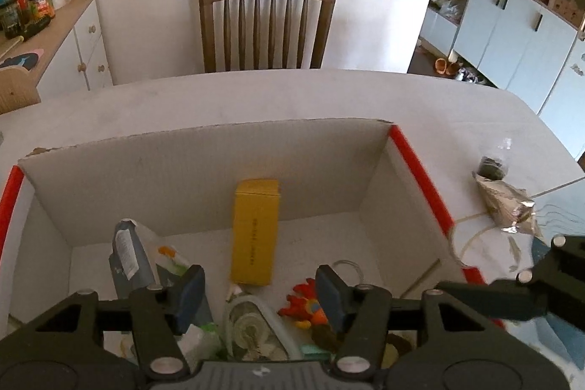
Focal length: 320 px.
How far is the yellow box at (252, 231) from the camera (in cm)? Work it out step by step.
Physical size: about 3.0 cm
Edge pixels: (232, 230), (277, 233)
Size in the image = sqrt((277 - 232)^2 + (233 - 230)^2) = 45 px
Distance from the camera = focal length * physical size / size in the image = 320 * 3.0 / 45 = 21.3 cm
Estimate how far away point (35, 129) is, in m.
0.349
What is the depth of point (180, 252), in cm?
25.5
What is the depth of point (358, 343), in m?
0.067
